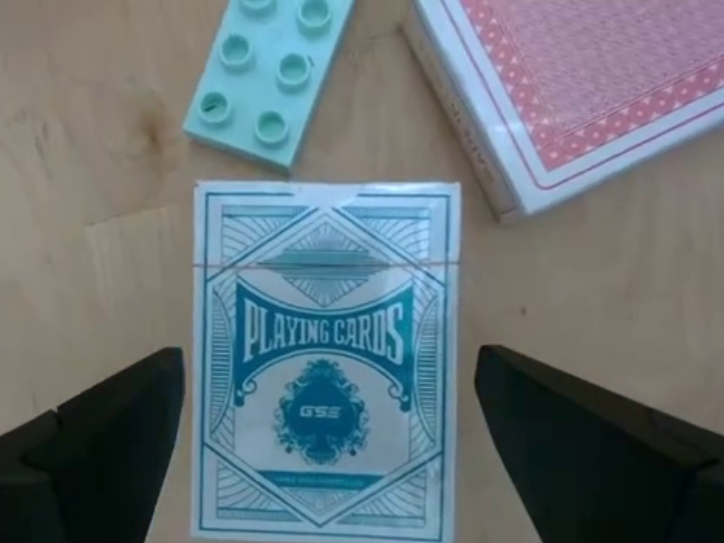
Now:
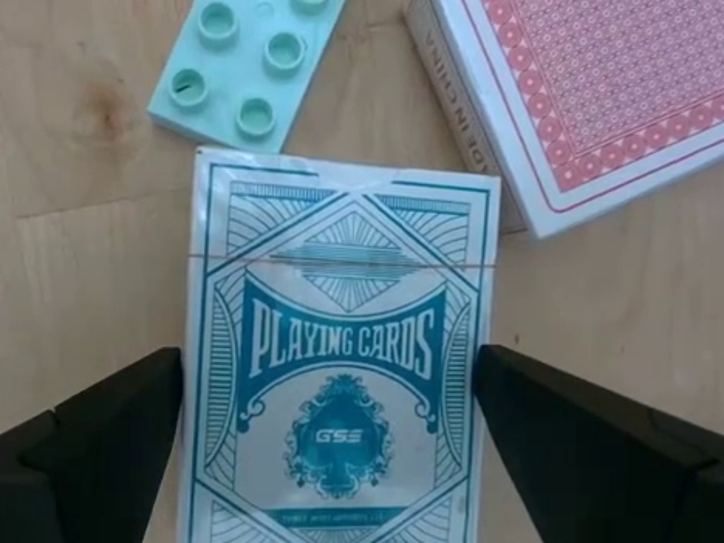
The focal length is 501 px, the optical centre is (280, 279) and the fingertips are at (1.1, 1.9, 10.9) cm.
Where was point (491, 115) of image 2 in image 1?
[477, 107]
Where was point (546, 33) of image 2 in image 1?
[526, 29]
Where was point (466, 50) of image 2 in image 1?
[451, 52]
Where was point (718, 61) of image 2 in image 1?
[699, 37]
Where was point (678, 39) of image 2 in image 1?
[657, 22]
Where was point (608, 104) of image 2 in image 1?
[590, 87]
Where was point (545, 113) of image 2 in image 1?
[528, 101]
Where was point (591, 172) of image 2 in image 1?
[576, 151]
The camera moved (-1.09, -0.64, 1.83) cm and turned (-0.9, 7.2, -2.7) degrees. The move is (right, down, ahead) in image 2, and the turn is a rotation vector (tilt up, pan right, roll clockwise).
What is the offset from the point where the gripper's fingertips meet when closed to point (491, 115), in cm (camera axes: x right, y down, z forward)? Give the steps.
Match in image 1: (477, 107)
Lens distortion: small
Corrected for the turn = (477, 107) rotated by (0.9, -7.2, 2.7) degrees = (416, 113)
Disparity in x = 416 − 491 = -75 px
Pixels from centre = 416 − 280 = 136 px
Depth = (focal length × move right − pixels from centre × move ahead) ÷ disparity = (501 × (-1.09) − 136 × 1.83) ÷ (-75) = (-546.09 − 248.88) ÷ (-75) = -794.97 ÷ (-75) = 10.6 cm
Right of the camera = (x − centre x) × depth ÷ focal length = (491 − 280) × 10.6 ÷ 501 = 4.5 cm
Down from the camera = (y − centre y) × depth ÷ focal length = (115 − 279) × 10.6 ÷ 501 = -3.5 cm
From the fingertips = (right, down, depth) − fingertips = (4.5, -3.5, 10.6) − (1.1, 1.9, 10.9) = (3.4, -5.4, -0.3) cm
Is that point where the fingertips would close? no
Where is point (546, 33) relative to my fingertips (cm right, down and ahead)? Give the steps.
Match in image 1: (526, 29)
Lens distortion: small
Corrected for the turn = (526, 29) rotated by (0.9, -7.2, 2.7) degrees = (464, 42)
Disparity in x = 464 − 546 = -82 px
Pixels from centre = 464 − 280 = 184 px
Depth = (focal length × move right − pixels from centre × move ahead) ÷ disparity = (501 × (-1.09) − 184 × 1.83) ÷ (-82) = (-546.09 − 336.72) ÷ (-82) = -882.81 ÷ (-82) = 10.8 cm
Right of the camera = (x − centre x) × depth ÷ focal length = (546 − 280) × 10.8 ÷ 501 = 5.7 cm
Down from the camera = (y − centre y) × depth ÷ focal length = (33 − 279) × 10.8 ÷ 501 = -5.3 cm
From the fingertips = (right, down, depth) − fingertips = (5.7, -5.3, 10.8) − (1.1, 1.9, 10.9) = (4.6, -7.2, -0.1) cm
Is that point where the fingertips would close? no
